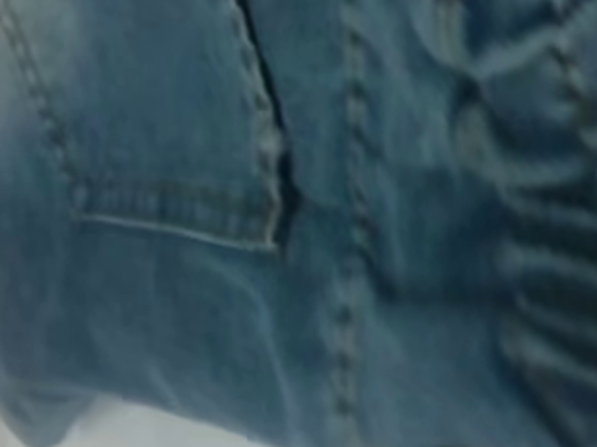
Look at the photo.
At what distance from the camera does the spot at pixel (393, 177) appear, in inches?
Estimated at 6.9 inches.
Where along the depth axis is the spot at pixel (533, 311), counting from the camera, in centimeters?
It's about 13.3 centimeters away.
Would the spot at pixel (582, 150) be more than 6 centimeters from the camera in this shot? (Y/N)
Y
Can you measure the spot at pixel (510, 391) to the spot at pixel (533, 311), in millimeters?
They're about 14 millimeters apart.
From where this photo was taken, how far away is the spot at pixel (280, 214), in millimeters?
That's 230 millimeters.
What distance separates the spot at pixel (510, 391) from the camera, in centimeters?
It's about 14.3 centimeters away.
